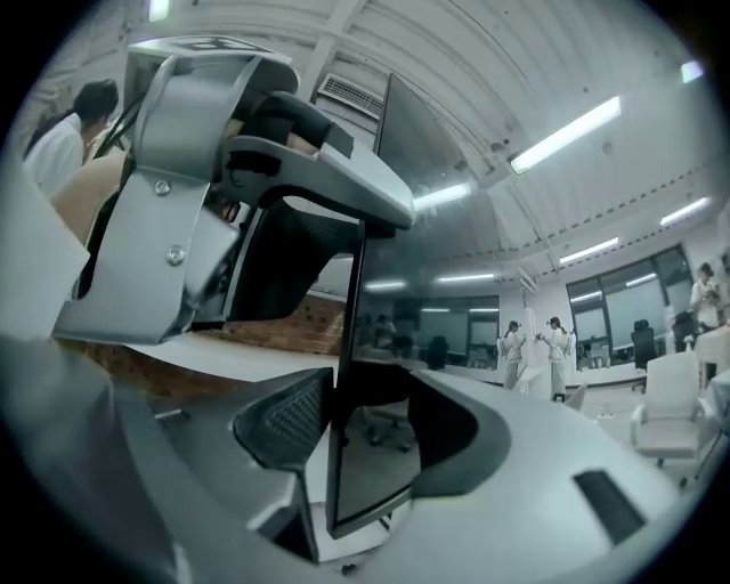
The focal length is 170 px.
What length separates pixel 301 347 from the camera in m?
1.041

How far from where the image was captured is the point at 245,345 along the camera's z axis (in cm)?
87.1

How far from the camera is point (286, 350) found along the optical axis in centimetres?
98.4

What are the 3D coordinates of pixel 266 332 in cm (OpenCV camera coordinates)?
(-62.9, 27.4, 95.5)

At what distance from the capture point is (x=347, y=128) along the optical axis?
40.31 inches

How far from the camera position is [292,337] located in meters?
1.029

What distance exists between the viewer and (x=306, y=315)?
43.50 inches

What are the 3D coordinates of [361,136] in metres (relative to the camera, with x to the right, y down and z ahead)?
(-0.058, -1.180, 1.082)

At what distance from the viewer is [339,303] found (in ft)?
4.063

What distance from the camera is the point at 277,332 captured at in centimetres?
99.0

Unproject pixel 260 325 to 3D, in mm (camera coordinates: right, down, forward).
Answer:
(-662, 231, 946)

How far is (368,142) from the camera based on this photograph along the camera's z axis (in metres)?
1.125
